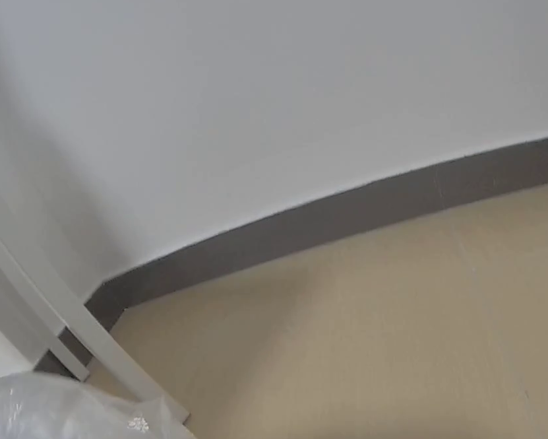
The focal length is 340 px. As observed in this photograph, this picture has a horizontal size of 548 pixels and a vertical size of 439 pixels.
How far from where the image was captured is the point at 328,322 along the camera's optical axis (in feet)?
1.519

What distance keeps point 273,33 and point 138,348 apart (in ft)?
2.027

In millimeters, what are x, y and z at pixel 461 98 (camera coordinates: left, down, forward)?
(-294, -214, 506)

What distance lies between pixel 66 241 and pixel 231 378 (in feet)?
1.937

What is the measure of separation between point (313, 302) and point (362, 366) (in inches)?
6.78

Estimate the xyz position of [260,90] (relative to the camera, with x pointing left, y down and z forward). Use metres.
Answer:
(0.028, -0.215, 0.584)

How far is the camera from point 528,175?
51.8cm

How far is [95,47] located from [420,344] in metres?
0.730

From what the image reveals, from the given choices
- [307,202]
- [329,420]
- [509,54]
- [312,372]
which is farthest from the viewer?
[307,202]

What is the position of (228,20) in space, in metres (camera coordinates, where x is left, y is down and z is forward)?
(0.085, -0.320, 0.545)

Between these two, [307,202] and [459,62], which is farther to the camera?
[307,202]

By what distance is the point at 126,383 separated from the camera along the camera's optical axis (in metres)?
0.376

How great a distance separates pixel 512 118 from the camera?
49.3 centimetres

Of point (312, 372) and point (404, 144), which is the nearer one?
point (312, 372)

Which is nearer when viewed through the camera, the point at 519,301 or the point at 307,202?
the point at 519,301

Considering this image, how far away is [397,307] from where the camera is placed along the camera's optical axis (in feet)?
1.386

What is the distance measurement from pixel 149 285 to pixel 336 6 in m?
0.691

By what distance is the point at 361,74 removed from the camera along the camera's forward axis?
535 millimetres

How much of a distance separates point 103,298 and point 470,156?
87.2 cm

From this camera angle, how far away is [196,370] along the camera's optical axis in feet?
1.665

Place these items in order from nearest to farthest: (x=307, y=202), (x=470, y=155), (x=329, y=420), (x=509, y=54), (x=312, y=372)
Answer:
1. (x=329, y=420)
2. (x=312, y=372)
3. (x=509, y=54)
4. (x=470, y=155)
5. (x=307, y=202)

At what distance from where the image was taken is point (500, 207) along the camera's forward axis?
0.519 metres

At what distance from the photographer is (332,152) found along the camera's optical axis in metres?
0.602
